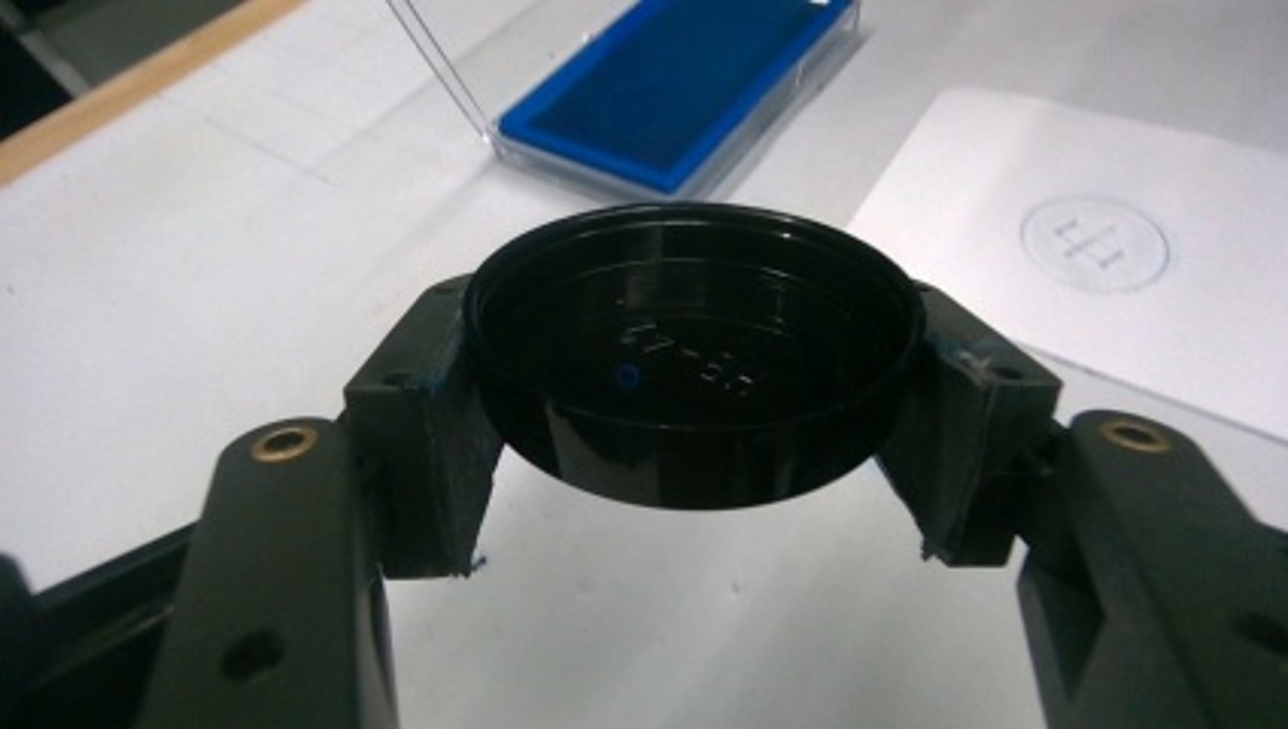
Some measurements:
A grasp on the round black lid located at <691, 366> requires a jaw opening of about 5 cm.
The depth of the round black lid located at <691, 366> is 10 cm.
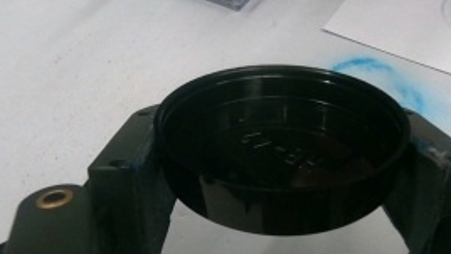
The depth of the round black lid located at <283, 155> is 10 cm.
